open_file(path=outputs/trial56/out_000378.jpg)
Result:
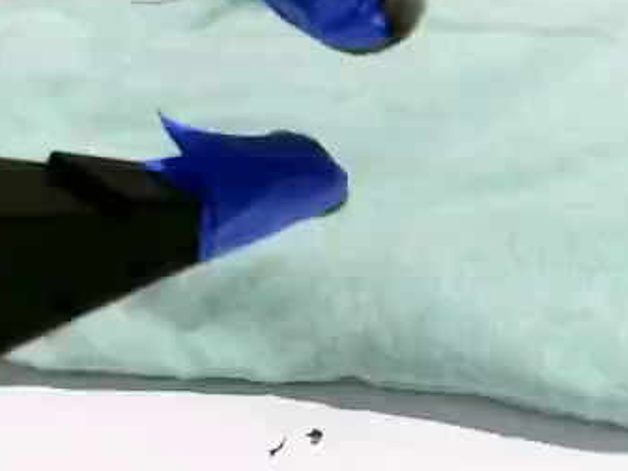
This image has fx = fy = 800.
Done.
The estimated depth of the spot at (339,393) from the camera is 157 mm.
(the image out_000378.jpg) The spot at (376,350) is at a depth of 155 mm.
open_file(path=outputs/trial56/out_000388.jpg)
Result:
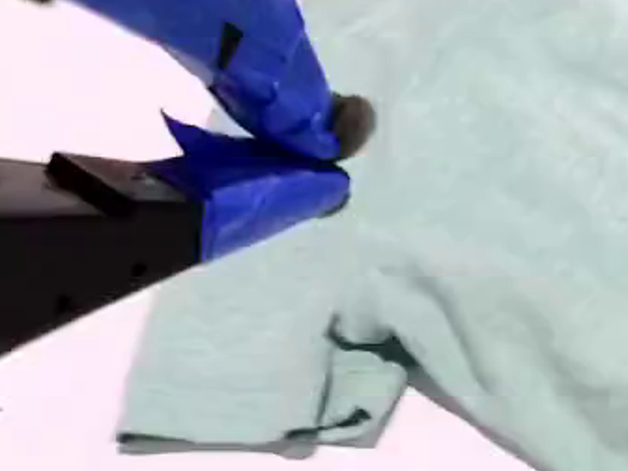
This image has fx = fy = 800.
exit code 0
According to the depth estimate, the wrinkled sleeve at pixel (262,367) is 190 mm from the camera.
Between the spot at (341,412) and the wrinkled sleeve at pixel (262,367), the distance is 23 mm.
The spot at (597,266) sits 173 mm from the camera.
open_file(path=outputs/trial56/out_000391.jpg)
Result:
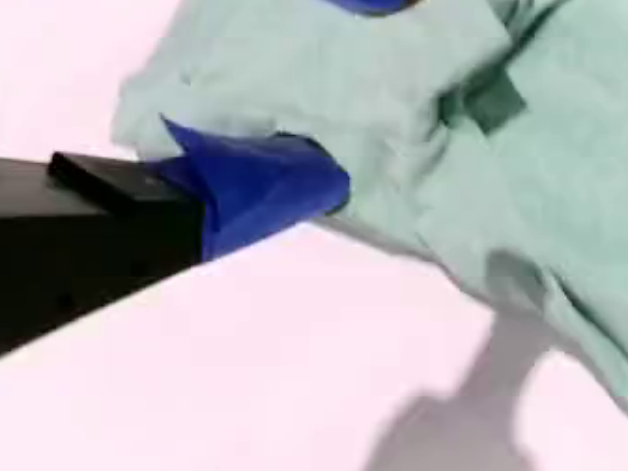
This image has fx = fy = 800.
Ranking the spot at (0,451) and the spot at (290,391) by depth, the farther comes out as the spot at (0,451).
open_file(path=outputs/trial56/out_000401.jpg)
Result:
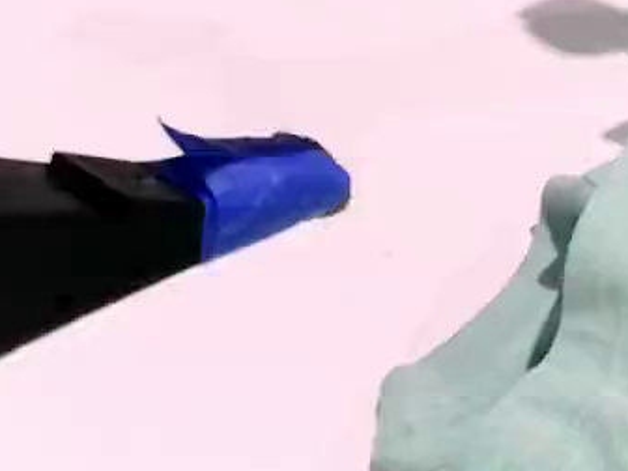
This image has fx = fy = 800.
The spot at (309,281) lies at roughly 224 mm from the camera.
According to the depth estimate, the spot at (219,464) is 192 mm from the camera.
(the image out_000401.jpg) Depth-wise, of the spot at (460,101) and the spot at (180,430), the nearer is the spot at (180,430).
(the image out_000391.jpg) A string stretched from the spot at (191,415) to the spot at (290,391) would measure 33 mm.
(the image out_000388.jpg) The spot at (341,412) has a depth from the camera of 178 mm.
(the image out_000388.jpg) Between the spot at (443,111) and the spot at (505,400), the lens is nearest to the spot at (505,400).
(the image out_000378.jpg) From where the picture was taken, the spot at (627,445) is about 138 mm away.
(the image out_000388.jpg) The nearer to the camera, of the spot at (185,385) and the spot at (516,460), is the spot at (516,460).
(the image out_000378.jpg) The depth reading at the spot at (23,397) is 169 mm.
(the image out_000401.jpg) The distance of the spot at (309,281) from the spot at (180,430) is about 53 mm.
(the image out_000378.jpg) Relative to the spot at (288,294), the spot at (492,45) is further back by 88 mm.
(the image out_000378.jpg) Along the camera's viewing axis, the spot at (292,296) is 164 mm out.
